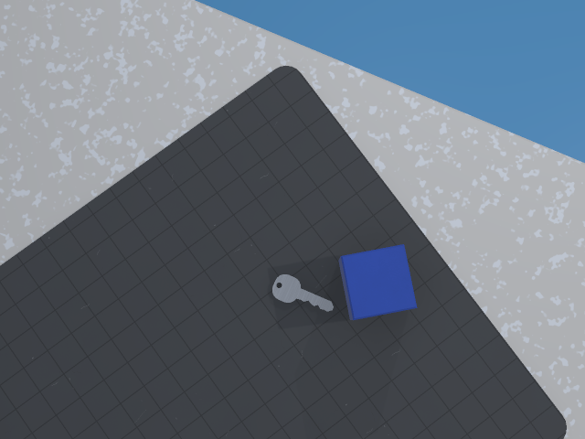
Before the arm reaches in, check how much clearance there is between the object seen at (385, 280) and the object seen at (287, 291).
1.0 centimeters
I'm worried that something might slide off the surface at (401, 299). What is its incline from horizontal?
0°
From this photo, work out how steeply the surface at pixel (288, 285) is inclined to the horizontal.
0°
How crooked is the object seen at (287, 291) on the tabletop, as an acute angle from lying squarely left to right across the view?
24°
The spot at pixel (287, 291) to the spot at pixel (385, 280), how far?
7.6 centimeters
